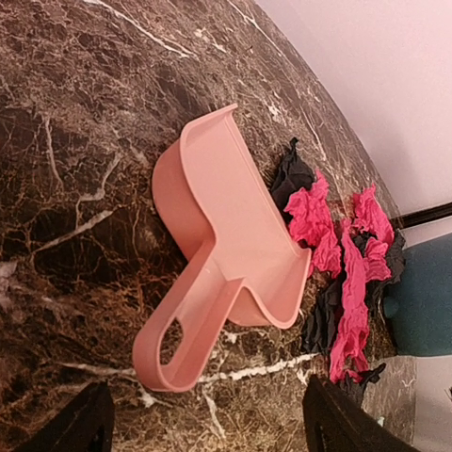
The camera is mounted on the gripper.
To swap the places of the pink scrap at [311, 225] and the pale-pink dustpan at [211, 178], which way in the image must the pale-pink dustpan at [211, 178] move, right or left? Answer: Right.
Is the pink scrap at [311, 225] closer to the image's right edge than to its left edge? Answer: Yes.
